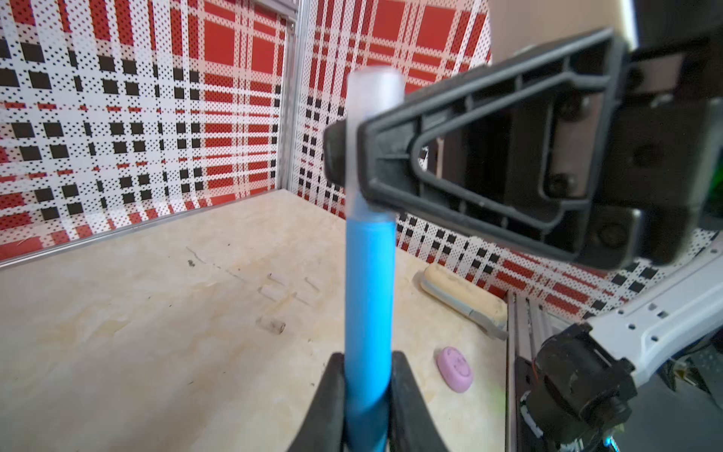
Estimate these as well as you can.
Does the cream brush measure less than 1 inch from side to side? Reply YES or NO.
Answer: NO
Of the two, the cream brush and the blue pen, which is closest to the camera?
Answer: the blue pen
